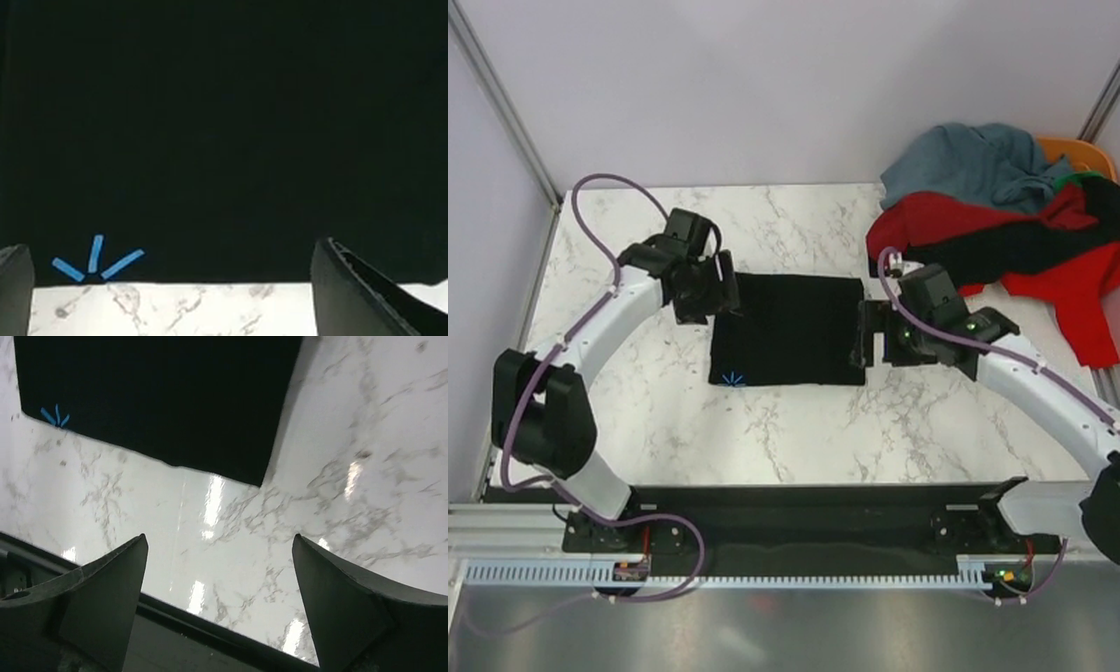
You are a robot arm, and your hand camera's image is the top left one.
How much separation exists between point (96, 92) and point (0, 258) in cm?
12.1

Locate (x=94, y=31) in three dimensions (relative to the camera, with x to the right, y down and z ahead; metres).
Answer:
(-0.046, -0.048, 0.235)

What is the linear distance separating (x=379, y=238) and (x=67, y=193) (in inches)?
5.90

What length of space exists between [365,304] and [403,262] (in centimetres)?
23.2

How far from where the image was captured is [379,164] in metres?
0.303

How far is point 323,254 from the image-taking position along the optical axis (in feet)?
0.459

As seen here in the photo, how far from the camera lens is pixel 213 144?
270mm

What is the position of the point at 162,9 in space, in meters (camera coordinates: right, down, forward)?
(-0.022, -0.057, 0.240)

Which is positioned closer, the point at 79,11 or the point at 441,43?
the point at 79,11

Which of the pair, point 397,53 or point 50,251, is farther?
point 397,53

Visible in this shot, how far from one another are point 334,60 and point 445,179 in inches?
3.57

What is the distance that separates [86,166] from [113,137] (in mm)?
15

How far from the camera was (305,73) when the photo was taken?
0.271 meters

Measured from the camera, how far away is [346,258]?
5.32 inches

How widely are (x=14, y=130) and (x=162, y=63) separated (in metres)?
0.059

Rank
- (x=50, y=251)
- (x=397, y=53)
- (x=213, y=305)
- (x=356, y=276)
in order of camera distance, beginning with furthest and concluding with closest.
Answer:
(x=213, y=305) > (x=397, y=53) > (x=50, y=251) > (x=356, y=276)

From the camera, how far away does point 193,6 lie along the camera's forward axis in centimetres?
24.4

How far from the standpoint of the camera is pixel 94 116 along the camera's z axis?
247mm

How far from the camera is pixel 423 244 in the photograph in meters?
0.332

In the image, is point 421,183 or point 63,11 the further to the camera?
point 421,183

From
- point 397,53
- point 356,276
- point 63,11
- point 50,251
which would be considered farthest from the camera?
point 397,53

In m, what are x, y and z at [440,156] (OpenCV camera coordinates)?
(0.099, -0.005, 0.314)

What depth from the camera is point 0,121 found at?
0.234m
